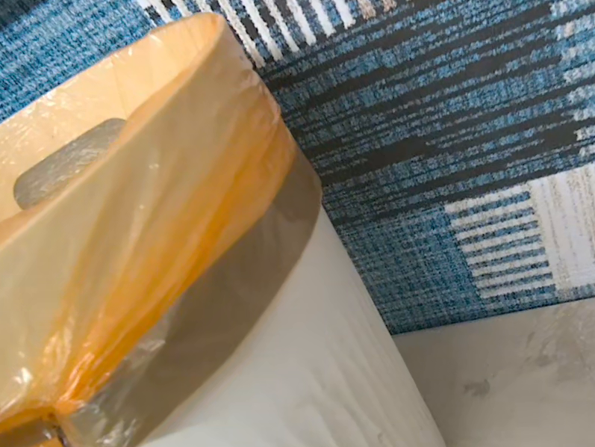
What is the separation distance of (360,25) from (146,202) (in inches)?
9.43

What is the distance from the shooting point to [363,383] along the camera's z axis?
0.24m

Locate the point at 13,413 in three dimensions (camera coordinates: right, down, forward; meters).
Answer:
(-0.070, 0.046, 0.142)

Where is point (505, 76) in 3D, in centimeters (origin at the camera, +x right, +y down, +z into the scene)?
(14.0, -9.2, 33.2)

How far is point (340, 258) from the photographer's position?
251 millimetres

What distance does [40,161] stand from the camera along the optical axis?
14.57 inches

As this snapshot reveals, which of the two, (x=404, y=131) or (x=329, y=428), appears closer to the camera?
(x=329, y=428)

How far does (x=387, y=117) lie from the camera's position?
38.0cm

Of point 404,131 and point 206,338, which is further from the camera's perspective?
point 404,131

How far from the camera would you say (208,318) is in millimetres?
166

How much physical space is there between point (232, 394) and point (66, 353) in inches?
2.16

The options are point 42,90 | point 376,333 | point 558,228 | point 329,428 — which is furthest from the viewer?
point 42,90

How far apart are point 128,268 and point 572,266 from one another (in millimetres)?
364

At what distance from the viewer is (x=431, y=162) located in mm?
387

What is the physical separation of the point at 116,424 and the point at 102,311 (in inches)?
1.17

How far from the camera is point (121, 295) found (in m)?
0.15

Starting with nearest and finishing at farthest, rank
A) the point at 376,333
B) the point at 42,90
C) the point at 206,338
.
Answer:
the point at 206,338
the point at 376,333
the point at 42,90

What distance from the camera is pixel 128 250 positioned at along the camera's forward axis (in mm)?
153

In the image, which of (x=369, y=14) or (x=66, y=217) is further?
(x=369, y=14)

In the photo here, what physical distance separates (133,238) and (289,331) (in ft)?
0.22

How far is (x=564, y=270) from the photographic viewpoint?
1.294ft

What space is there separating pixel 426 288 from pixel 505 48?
212mm

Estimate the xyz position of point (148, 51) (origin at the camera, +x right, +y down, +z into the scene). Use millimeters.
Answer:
(-77, -86, 322)
